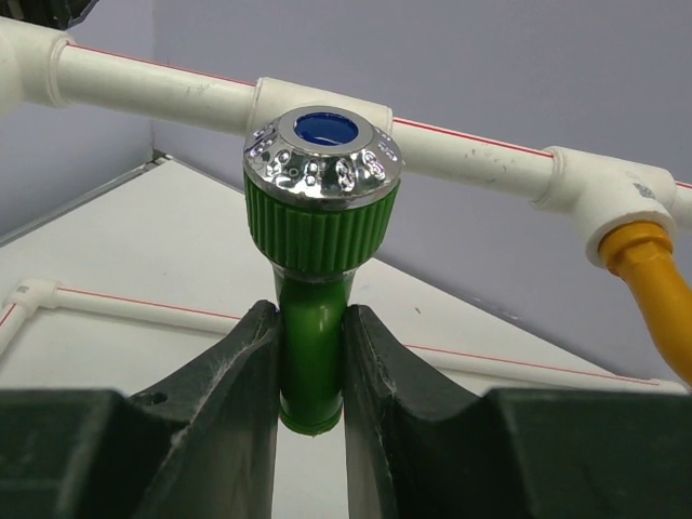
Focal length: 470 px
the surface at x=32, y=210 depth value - 70.0 centimetres
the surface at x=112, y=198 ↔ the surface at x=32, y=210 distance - 11.9 centimetres
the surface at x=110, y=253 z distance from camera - 64.4 centimetres
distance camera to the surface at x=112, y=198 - 73.7 centimetres
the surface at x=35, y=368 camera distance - 48.4 centimetres
